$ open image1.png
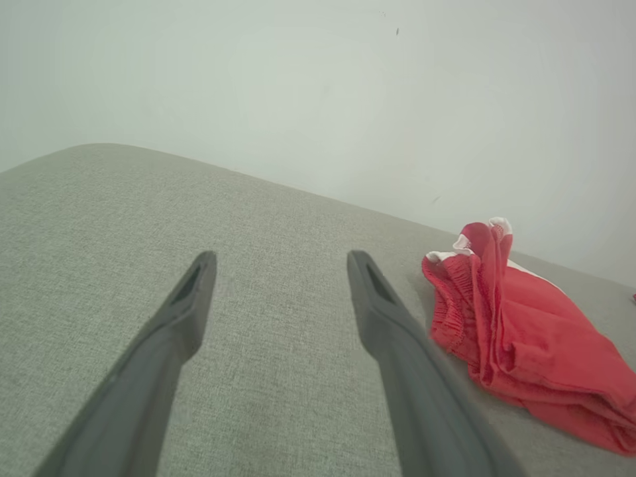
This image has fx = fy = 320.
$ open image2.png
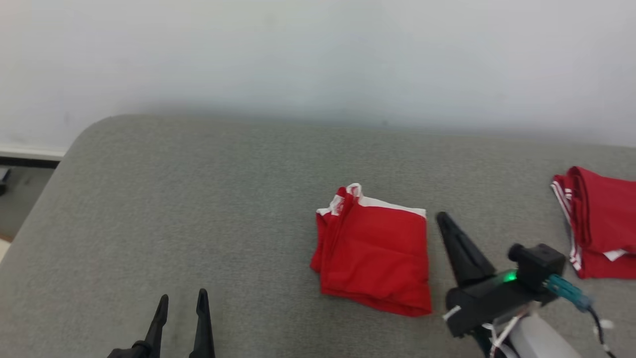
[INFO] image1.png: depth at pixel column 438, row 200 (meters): 0.677
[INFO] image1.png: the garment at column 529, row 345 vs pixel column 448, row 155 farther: pixel column 448, row 155
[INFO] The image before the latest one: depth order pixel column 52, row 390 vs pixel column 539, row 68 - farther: pixel column 539, row 68
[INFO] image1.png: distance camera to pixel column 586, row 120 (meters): 0.607
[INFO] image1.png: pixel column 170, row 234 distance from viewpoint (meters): 0.281
